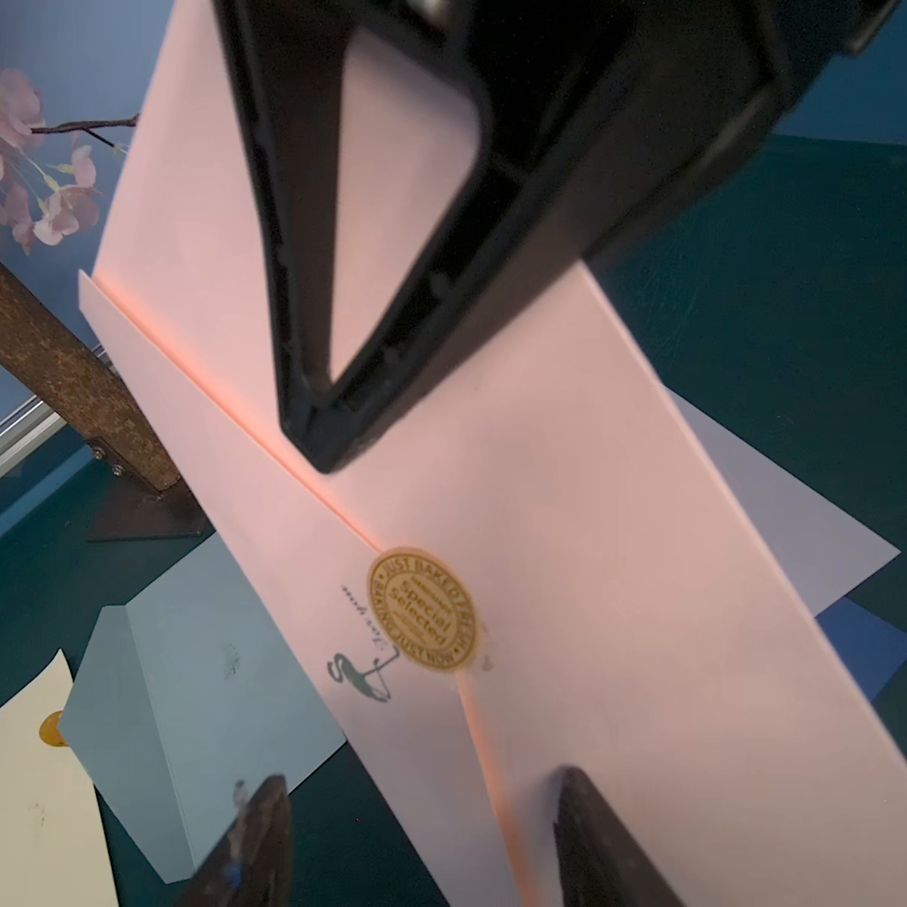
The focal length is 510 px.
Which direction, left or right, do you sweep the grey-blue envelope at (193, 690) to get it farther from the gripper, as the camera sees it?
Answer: left
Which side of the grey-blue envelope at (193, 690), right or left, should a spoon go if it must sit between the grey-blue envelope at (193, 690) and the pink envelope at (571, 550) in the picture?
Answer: right
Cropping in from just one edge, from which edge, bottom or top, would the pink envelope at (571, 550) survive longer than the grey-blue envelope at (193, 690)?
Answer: bottom
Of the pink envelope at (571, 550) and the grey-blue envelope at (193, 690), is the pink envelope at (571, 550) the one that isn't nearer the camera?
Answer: no
